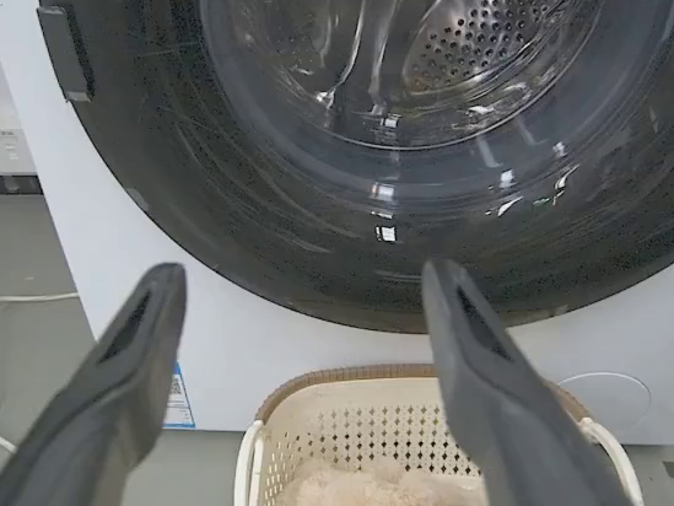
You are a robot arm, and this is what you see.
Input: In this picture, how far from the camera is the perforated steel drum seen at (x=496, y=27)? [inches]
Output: 16.8 inches
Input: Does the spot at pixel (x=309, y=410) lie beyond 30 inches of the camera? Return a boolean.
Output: false
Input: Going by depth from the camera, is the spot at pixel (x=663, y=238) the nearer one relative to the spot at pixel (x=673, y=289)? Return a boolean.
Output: true
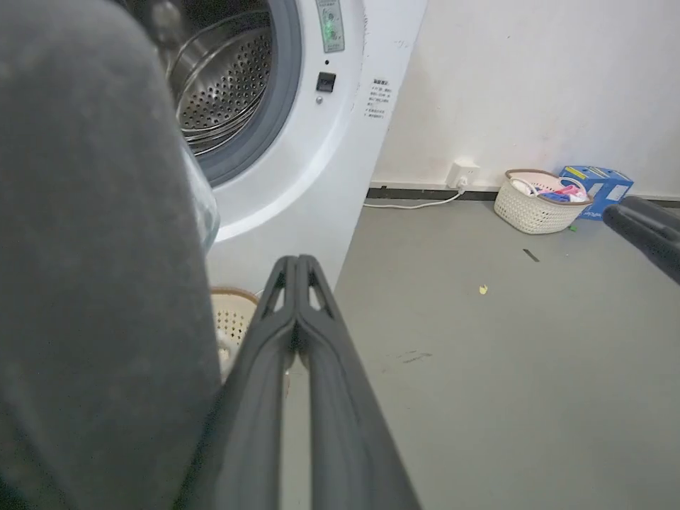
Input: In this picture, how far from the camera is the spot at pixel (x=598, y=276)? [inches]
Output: 46.0 inches
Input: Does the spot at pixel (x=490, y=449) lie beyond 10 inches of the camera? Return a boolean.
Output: true
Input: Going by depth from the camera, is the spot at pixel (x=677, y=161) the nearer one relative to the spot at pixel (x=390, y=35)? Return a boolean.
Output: false
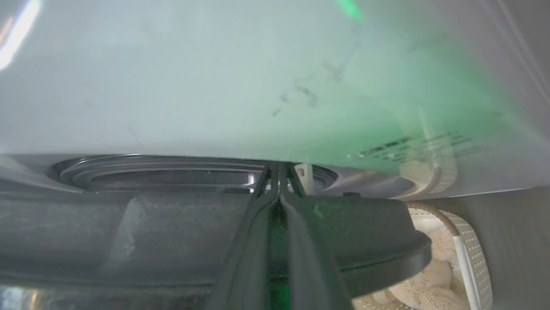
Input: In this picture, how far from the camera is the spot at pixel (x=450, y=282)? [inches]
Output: 14.1 inches
